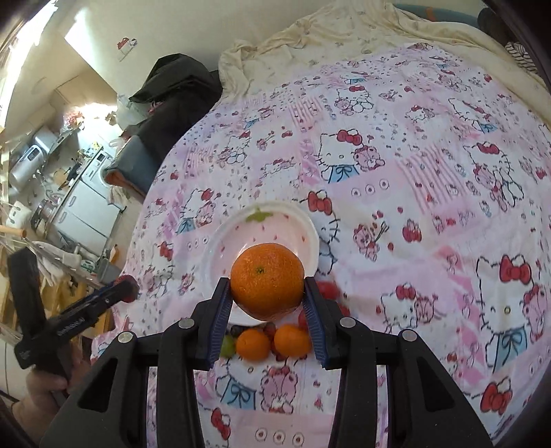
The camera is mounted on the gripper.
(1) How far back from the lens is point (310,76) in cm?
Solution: 60.7
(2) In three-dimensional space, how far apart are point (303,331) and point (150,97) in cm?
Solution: 132.9
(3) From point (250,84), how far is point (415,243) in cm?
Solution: 109.8
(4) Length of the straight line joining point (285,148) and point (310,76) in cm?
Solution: 42.9
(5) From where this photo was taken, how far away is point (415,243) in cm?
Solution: 21.1
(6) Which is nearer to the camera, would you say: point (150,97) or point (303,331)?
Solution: point (303,331)
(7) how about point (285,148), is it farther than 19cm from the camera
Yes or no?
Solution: Yes
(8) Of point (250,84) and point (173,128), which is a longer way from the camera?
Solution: point (250,84)
